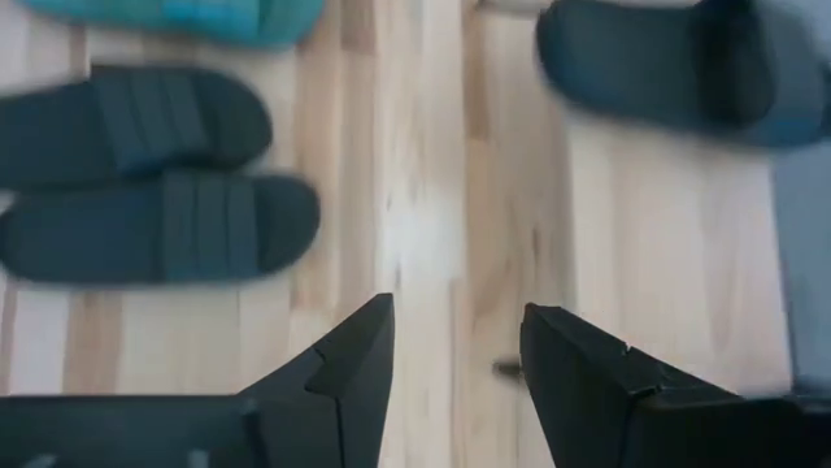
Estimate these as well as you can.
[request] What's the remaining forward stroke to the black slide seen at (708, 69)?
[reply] 24.1cm.
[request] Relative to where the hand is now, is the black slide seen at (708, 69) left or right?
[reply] The answer is right.
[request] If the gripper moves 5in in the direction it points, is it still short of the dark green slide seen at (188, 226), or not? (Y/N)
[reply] Y
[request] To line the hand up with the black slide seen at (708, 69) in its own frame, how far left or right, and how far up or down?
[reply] Go 20.7cm right and 6.3cm up.
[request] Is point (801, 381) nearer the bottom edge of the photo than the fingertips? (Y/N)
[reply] Y.
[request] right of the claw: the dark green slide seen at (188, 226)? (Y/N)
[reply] N
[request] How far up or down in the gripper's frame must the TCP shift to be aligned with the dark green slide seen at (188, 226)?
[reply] Move the gripper 5.0cm down.
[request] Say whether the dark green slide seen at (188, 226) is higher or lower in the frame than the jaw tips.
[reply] The dark green slide seen at (188, 226) is higher in the frame.
